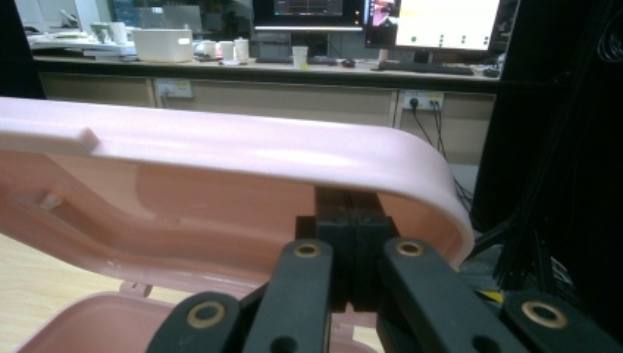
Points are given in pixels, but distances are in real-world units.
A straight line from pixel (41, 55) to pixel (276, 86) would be 113.2 centimetres long.
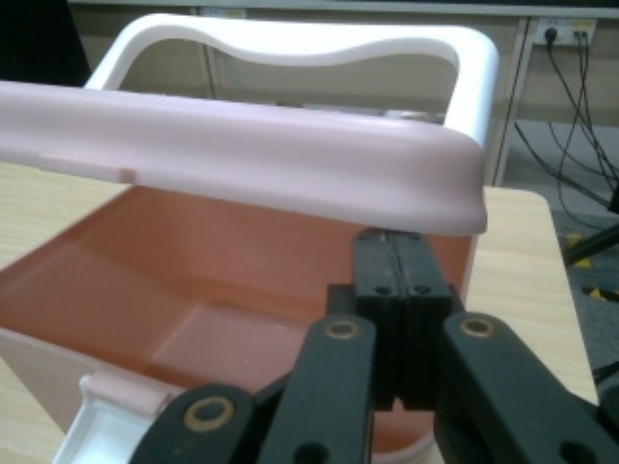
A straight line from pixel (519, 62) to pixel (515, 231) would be 119.4 centimetres long.
